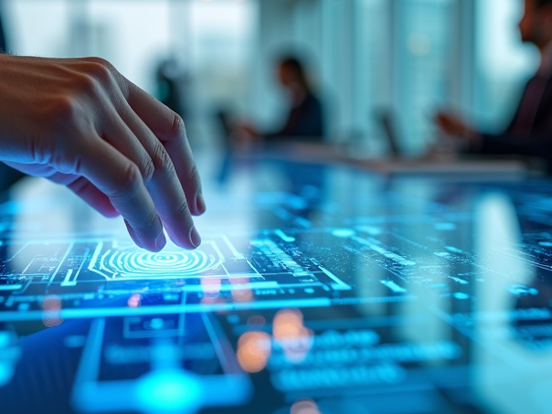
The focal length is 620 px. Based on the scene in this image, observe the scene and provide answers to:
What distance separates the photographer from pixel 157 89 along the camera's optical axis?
6.69 metres

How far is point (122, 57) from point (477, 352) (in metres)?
9.90

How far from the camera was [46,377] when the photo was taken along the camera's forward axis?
0.32m

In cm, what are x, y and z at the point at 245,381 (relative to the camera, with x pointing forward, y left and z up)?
(32, 2, -9)

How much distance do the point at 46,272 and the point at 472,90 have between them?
532 cm

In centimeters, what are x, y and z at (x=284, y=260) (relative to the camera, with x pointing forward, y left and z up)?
(62, -1, -5)

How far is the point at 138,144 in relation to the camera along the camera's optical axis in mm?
539

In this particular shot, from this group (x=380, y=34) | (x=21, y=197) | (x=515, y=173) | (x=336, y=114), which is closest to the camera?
(x=21, y=197)

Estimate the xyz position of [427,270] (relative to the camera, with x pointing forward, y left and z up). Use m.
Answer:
(0.58, -0.14, -0.06)

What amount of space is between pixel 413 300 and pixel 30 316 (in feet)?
0.92

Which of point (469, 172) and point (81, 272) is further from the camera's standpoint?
point (469, 172)

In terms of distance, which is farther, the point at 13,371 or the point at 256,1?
the point at 256,1

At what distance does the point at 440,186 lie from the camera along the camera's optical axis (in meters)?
1.45

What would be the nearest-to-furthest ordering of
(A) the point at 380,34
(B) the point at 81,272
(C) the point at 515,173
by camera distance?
1. (B) the point at 81,272
2. (C) the point at 515,173
3. (A) the point at 380,34

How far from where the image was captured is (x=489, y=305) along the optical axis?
0.47m

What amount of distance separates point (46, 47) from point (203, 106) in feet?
8.74

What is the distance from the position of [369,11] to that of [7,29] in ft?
19.3

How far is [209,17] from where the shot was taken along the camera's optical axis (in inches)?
389

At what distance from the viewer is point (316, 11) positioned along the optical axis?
9301mm

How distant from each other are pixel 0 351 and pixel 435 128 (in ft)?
8.55

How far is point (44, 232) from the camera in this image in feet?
2.59

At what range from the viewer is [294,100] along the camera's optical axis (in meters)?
5.49
